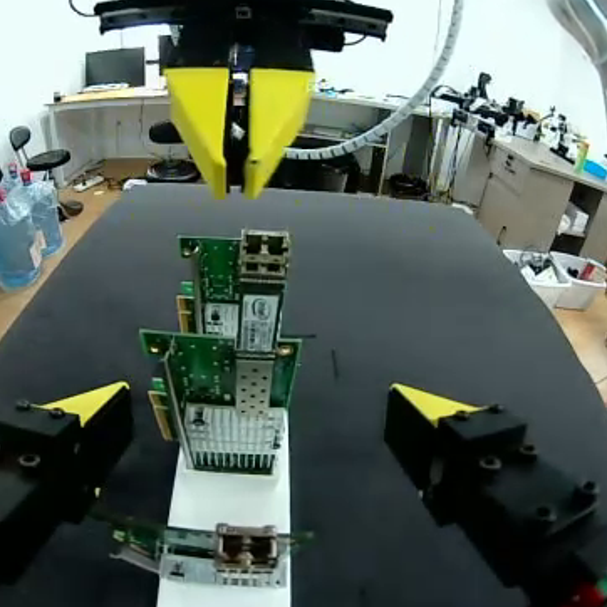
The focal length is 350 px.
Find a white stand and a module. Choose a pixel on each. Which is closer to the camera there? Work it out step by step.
White stand: at (205, 500), depth ≈ 19.3 cm
Module: at (220, 391), depth ≈ 15.2 cm
Comparison: 15.2 < 19.3
Answer: module
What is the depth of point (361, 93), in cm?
243.1
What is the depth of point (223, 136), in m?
0.10
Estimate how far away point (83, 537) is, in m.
0.16
